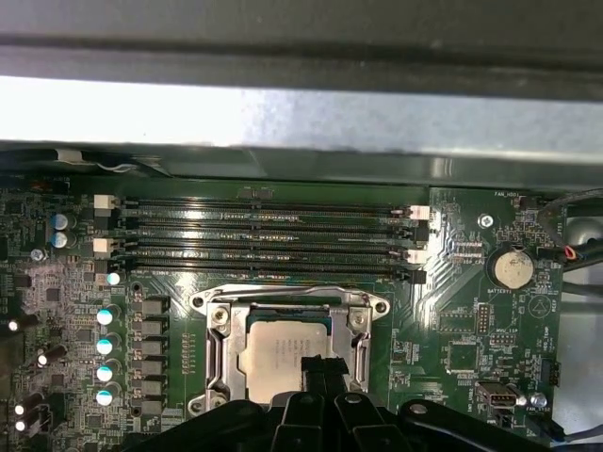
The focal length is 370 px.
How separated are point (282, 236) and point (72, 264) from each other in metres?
0.111

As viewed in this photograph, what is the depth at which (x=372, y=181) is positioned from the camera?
0.188 m

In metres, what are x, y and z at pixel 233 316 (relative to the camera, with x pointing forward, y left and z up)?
(0.188, 0.034, -0.044)

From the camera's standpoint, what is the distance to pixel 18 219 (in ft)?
0.627

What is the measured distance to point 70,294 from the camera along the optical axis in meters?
0.194

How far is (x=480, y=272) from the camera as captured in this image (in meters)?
0.196

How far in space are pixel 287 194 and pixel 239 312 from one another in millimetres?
65

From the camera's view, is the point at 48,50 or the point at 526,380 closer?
the point at 48,50

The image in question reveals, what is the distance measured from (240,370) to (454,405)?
117 millimetres

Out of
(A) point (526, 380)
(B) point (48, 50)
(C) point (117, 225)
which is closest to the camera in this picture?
(B) point (48, 50)

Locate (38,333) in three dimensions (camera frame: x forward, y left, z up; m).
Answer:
(0.194, 0.139, -0.054)

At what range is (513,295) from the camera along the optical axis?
0.197m

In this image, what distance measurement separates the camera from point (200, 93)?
41mm

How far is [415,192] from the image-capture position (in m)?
0.193

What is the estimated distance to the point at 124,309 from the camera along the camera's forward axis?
194mm

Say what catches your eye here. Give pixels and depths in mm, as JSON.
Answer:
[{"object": "coin battery", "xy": [513, 268], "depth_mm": 190}, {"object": "cpu", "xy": [278, 353], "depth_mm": 188}]

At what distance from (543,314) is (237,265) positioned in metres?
0.165

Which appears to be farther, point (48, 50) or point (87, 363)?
point (87, 363)
